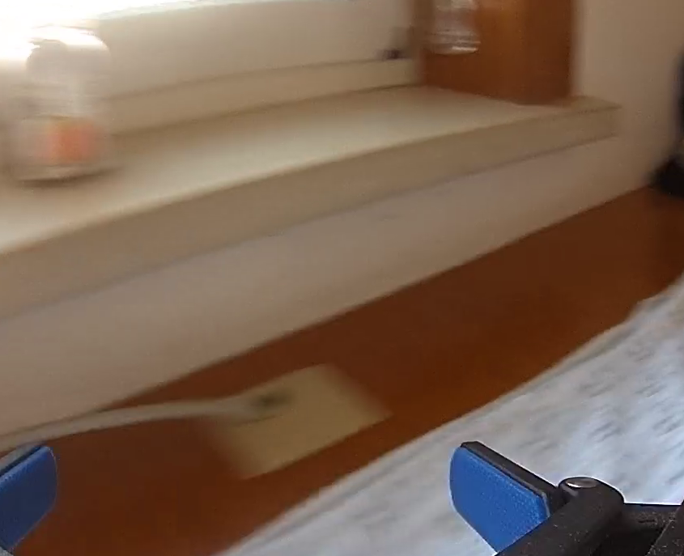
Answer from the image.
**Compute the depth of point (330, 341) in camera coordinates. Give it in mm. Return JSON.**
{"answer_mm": 346}

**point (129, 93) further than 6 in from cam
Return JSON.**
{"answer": true}

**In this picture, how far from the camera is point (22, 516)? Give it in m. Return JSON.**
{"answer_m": 0.100}

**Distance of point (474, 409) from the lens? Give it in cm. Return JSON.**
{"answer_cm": 29.4}

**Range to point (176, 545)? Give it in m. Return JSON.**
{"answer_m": 0.212}

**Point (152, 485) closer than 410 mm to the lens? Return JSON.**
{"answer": true}

